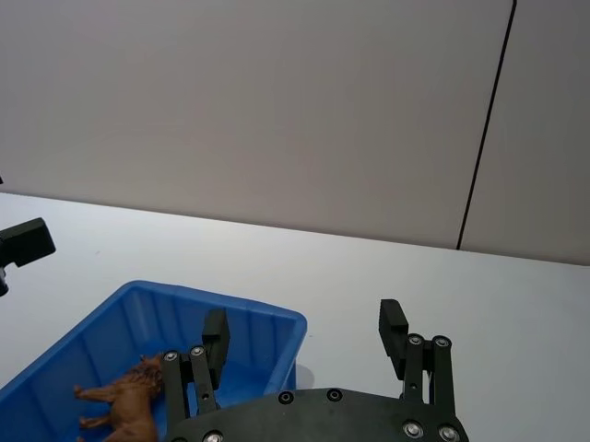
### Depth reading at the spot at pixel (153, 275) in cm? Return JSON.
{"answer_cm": 47.4}

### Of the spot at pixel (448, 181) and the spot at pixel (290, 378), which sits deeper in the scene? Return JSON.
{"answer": "spot at pixel (448, 181)"}

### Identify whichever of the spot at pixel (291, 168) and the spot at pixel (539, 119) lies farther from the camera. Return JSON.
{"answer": "spot at pixel (291, 168)"}

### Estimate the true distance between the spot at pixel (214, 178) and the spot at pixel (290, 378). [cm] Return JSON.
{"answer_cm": 36.1}

